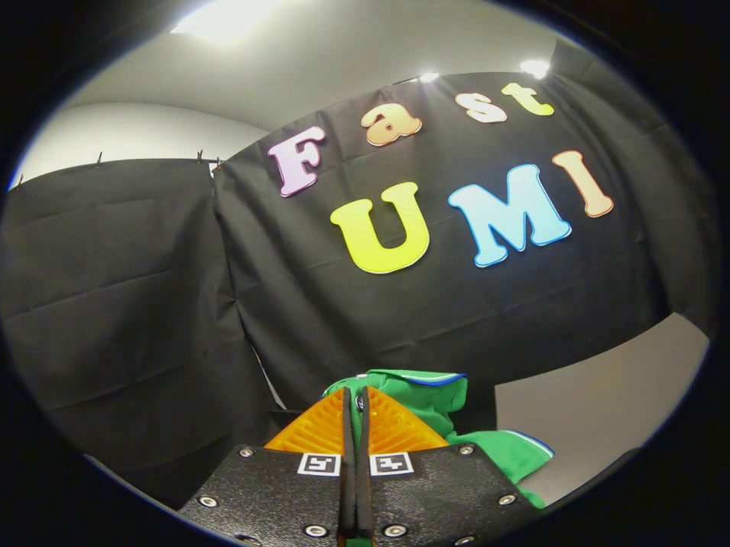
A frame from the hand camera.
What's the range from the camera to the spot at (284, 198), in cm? Its depth is about 92 cm.
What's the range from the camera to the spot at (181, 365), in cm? Its depth is about 61 cm.
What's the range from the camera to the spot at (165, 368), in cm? Its depth is about 56 cm.
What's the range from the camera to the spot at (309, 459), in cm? Its depth is about 6 cm.
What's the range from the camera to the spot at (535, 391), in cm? Its depth is about 26 cm.
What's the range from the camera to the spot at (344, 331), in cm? Its depth is about 84 cm.
